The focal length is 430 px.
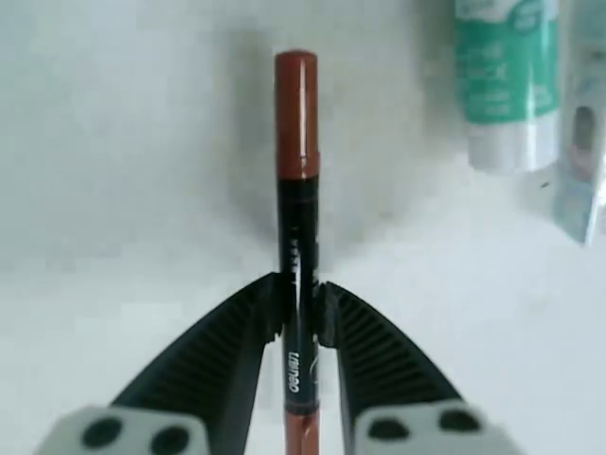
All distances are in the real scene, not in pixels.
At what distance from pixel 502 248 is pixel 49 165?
0.15 metres

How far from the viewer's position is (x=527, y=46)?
4.10 inches

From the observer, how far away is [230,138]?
12.9 cm

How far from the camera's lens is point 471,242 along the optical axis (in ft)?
0.50

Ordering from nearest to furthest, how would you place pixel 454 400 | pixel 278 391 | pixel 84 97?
pixel 454 400 → pixel 84 97 → pixel 278 391

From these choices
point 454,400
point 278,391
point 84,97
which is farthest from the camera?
point 278,391

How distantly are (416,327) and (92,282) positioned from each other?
12.2 cm

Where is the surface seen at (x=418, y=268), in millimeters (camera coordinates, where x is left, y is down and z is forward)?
(-38, 15, 156)

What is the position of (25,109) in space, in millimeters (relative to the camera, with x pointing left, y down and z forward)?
(82, -34, 121)

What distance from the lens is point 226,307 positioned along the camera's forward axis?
0.12 metres

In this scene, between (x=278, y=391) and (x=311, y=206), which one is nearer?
(x=311, y=206)

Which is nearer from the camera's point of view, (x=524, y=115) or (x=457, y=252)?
(x=524, y=115)

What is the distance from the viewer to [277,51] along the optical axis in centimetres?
11.7

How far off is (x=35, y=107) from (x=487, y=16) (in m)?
0.12

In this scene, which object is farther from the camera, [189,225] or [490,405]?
[490,405]

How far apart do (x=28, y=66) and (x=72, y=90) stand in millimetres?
12

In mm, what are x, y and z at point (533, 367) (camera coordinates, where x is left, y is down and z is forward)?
(-95, 60, 185)

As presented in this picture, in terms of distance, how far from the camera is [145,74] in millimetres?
118

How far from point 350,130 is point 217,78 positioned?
0.04m

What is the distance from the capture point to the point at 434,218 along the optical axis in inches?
5.74

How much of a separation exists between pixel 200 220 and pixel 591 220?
12.9 cm

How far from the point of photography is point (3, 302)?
6.09 inches

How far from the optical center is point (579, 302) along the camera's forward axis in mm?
168
